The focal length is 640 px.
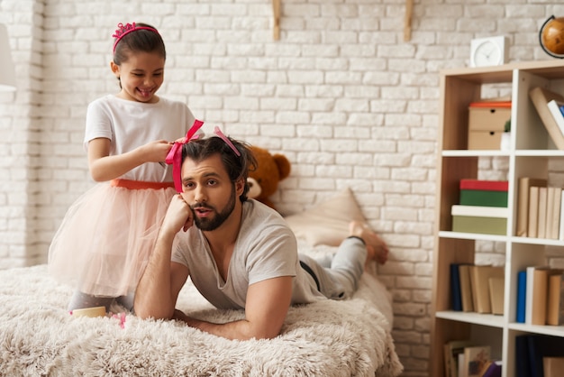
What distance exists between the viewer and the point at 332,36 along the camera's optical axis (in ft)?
11.6

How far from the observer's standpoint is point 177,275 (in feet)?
6.25

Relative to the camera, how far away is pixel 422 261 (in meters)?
3.49

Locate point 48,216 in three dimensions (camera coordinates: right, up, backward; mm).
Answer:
(-1363, -160, -3738)

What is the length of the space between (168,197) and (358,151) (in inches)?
67.1

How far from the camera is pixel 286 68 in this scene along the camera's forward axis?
141 inches

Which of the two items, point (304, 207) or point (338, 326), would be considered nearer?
point (338, 326)

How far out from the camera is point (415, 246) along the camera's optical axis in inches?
137

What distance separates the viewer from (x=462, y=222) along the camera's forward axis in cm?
290

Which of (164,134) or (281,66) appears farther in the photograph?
(281,66)

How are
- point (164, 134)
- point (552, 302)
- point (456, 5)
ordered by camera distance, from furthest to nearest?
point (456, 5) → point (552, 302) → point (164, 134)

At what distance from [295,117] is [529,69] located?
131 cm

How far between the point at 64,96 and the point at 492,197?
95.8 inches

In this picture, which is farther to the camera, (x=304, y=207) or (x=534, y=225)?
(x=304, y=207)

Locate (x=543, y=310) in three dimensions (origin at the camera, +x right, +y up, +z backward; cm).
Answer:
(110, -51, -270)

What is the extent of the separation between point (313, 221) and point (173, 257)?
5.30ft

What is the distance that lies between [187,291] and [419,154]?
161 centimetres

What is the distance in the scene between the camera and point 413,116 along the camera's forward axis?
3473 mm

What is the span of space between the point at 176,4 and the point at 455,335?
7.69 ft

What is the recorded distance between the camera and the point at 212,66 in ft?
12.0

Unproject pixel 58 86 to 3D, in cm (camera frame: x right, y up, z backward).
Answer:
(-130, 59, -373)

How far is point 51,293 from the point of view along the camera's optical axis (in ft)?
7.52

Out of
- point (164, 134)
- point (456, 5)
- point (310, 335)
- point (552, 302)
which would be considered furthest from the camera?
point (456, 5)
